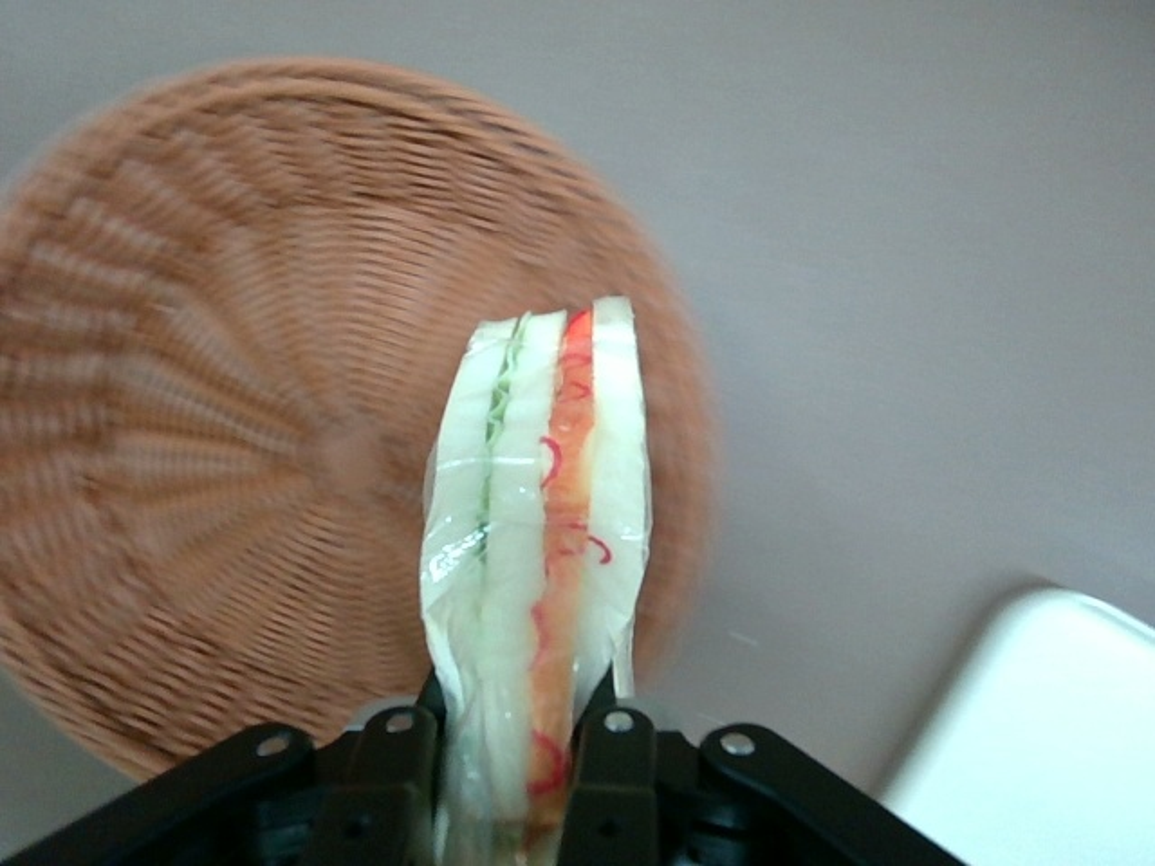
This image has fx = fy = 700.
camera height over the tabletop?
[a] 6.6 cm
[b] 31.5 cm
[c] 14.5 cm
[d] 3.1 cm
b
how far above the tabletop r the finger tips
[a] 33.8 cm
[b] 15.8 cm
b
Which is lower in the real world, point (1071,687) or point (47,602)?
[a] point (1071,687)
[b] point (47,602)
a
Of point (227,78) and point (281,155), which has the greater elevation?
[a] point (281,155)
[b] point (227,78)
b
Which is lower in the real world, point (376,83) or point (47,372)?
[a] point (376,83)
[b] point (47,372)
b
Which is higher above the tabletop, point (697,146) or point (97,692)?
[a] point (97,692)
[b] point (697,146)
a
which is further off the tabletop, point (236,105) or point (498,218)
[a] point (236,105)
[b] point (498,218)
a
